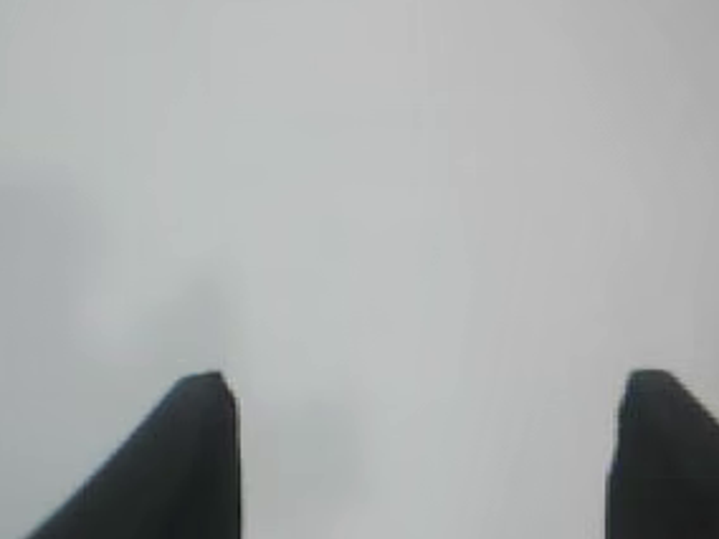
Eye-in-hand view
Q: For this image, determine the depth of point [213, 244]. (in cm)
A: About 38.2 cm.
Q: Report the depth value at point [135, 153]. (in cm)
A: Around 40.5 cm.
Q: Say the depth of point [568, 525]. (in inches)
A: Around 12.7 in.
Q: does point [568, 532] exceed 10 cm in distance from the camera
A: yep
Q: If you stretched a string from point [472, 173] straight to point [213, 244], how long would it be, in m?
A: 0.083 m
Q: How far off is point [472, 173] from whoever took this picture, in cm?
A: The camera is 38.7 cm from point [472, 173].
